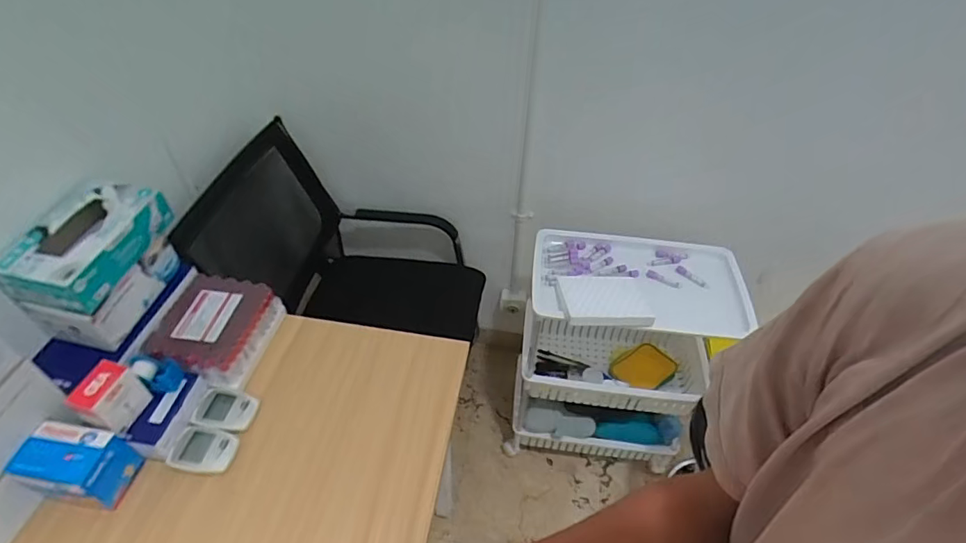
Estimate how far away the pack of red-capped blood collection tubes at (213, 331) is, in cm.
81.0
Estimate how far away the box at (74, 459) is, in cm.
65.4
